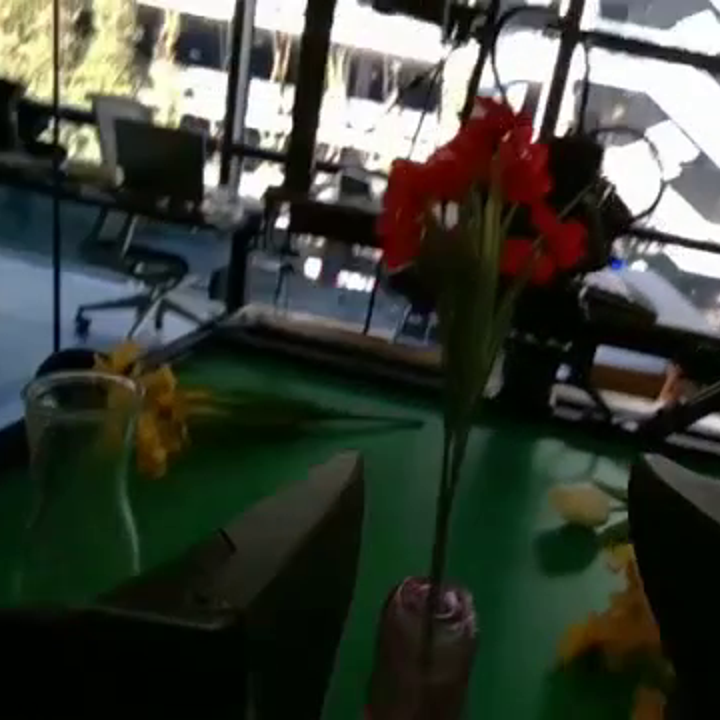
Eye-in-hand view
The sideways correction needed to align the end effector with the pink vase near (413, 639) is 2.2cm to the left.
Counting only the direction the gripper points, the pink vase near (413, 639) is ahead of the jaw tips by 11.3cm.
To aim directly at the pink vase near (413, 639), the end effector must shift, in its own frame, down.
